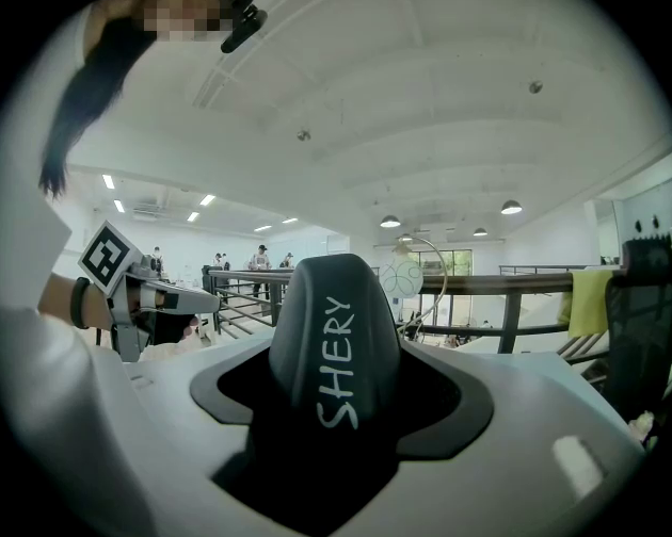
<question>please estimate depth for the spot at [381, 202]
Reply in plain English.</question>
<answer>4.50 m, roughly.</answer>
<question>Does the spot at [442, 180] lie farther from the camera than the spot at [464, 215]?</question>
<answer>No.</answer>
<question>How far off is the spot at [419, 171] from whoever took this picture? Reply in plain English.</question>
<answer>It's roughly 3.09 m from the lens.</answer>
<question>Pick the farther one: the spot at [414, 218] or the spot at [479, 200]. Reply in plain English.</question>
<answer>Probably the spot at [414, 218].</answer>
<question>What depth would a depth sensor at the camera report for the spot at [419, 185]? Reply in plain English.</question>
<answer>Approximately 3.57 m.</answer>
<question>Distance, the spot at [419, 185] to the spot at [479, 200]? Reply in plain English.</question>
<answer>~1.92 m</answer>
